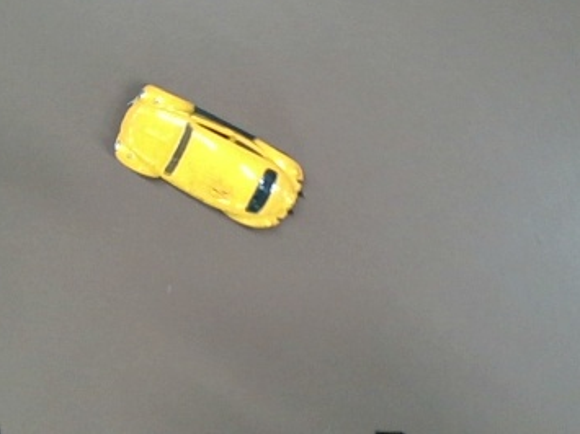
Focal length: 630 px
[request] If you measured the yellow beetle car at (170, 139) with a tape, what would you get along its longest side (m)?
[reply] 0.102
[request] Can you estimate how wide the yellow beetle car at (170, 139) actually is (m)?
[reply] 0.044
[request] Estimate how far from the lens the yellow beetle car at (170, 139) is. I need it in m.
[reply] 0.331
